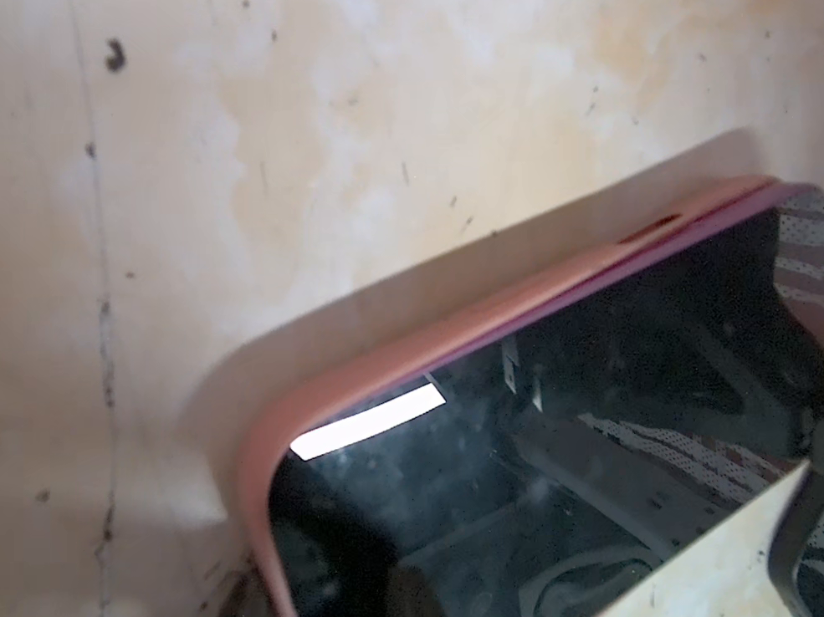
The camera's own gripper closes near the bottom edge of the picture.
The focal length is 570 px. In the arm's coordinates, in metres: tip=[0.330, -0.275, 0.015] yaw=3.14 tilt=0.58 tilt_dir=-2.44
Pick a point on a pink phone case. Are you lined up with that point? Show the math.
Pink phone case: pixel (744, 195)
Going straight down, the gripper lands at: (325, 608)
Gap right in the picture ~ 0.105 m
Gap up in the picture ~ 0.065 m
Picture right, in the arm's axes = (cos(yaw), sin(yaw)) = (cos(3.14), sin(3.14)) = (-1.000, 0.002)
Picture up, in the arm's axes = (-sin(yaw), cos(yaw)) = (-0.002, -1.000)
Move = gap right * picture right + gap up * picture up = 0.105 * (-1.000, 0.002) + 0.065 * (-0.002, -1.000) = (-0.105, -0.065) m
Goal = tip + move = (0.330, -0.275) + (-0.105, -0.065) = (0.225, -0.340) m
Length of the move = sqrt((-0.105)**2 + (-0.065)**2) = 0.123 m
Lined up (within 0.02 m)? 0.123 >= 0.02, so no
